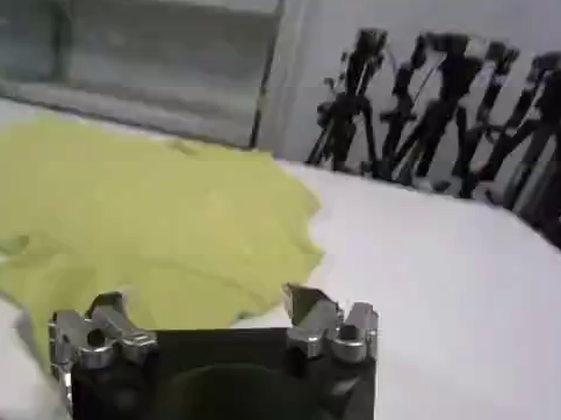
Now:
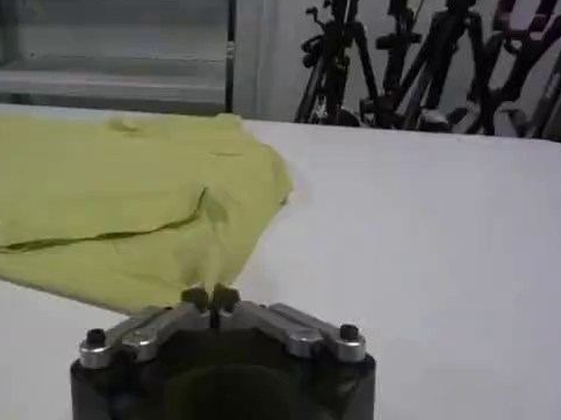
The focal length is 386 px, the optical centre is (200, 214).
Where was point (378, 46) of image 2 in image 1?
[381, 119]
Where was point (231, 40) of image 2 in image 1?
[263, 94]
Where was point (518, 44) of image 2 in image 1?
[496, 136]
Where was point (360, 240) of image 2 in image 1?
[359, 246]
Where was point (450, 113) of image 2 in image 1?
[436, 183]
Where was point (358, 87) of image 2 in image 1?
[360, 149]
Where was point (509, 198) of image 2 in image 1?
[463, 239]
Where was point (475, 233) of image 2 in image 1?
[436, 254]
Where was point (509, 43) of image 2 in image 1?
[489, 134]
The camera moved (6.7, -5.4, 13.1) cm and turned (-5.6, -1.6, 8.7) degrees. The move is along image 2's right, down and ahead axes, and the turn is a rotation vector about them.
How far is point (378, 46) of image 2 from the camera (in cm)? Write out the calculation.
In image 1: (381, 119)
Lens distortion: small
With the camera's turn undone = (381, 119) rotated by (5.6, 1.6, -8.7) degrees = (380, 48)
Parallax in x = 380 - 378 = 2 px, too small to triangulate
Depth ~ 93.7 cm
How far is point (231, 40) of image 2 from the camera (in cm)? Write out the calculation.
In image 1: (263, 94)
Lens distortion: small
With the camera's turn undone = (263, 94) rotated by (5.6, 1.6, -8.7) degrees = (254, 41)
Parallax in x = 254 - 231 = 23 px
Pixels from centre = 254 - 200 = 54 px
Depth = (focal length * move right - pixels from centre * move ahead) / parallax = (386 * 6.7 - 54 * 13.1) / 23 = (2586.2 - 707.4) / 23 = 1878.8 / 23 = 81.7 cm
